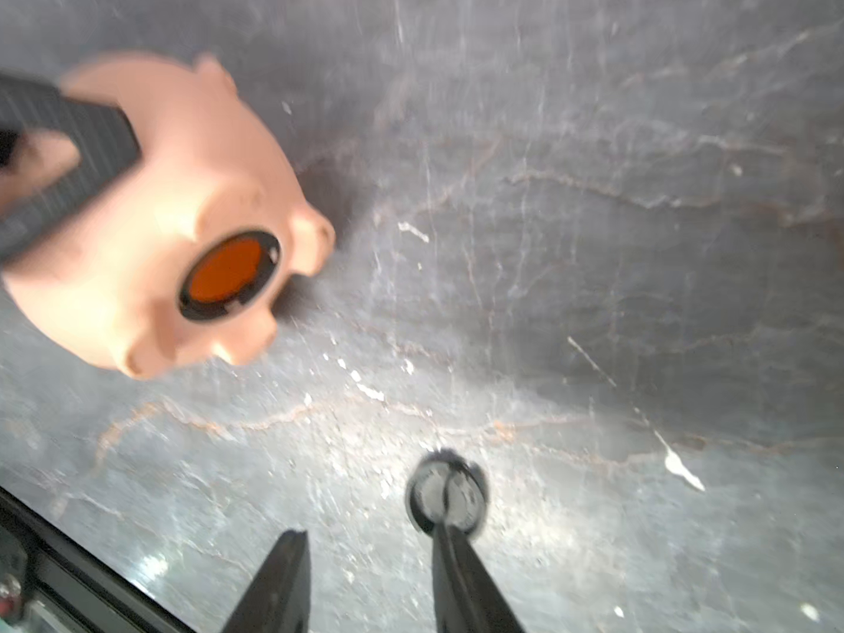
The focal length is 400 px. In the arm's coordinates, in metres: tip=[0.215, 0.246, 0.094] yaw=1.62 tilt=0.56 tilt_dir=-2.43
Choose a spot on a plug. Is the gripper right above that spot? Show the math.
Plug: at (447, 489)
Going straight down, the gripper lands at: (453, 437)
Gap right in the picture ≈ -0.002 m
Gap up in the picture ≈ -0.022 m
Picture right, in the arm's axes = (cos(yaw), sin(yaw)) = (cos(1.62), sin(1.62)) = (-0.049, 0.999)
Picture up, in the arm's axes = (-sin(yaw), cos(yaw)) = (-0.999, -0.049)
Move = gap right × picture right + gap up × picture up = -0.002 × (-0.049, 0.999) + (-0.022) × (-0.999, -0.049) = (0.022, -0.001) m
Target = tip + move = (0.215, 0.246) + (0.022, -0.001) = (0.237, 0.245) m
Length of the move = √(0.022² + (-0.001)²) = 0.022 m
Lined up (within 0.02 m)? 0.022 ≥ 0.02, so no
